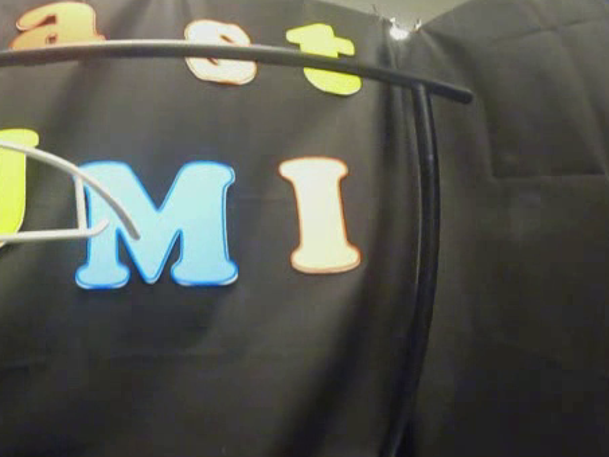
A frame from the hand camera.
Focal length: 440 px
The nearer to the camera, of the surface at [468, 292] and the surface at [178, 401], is the surface at [178, 401].
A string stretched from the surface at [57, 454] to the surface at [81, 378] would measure 194 mm.
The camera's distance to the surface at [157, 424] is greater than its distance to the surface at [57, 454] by 135 mm.
